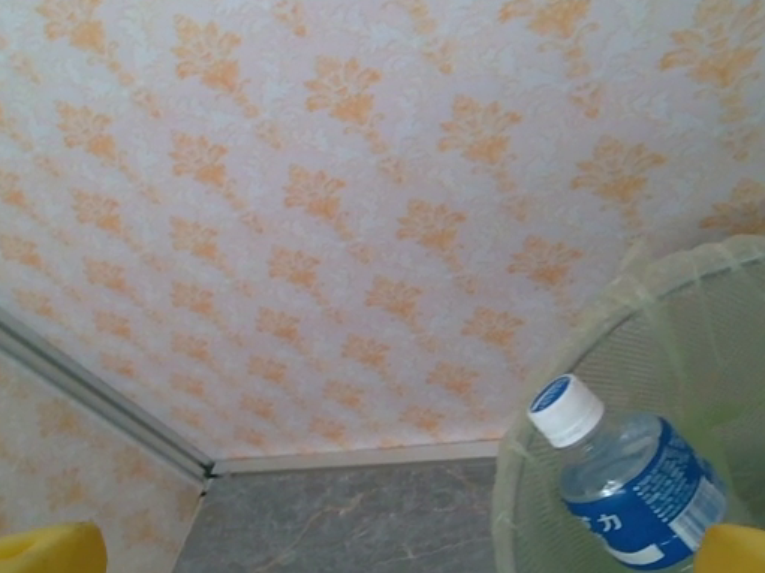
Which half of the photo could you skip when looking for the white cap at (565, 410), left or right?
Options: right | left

left

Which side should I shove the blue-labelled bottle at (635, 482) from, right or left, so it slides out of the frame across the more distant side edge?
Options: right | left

right

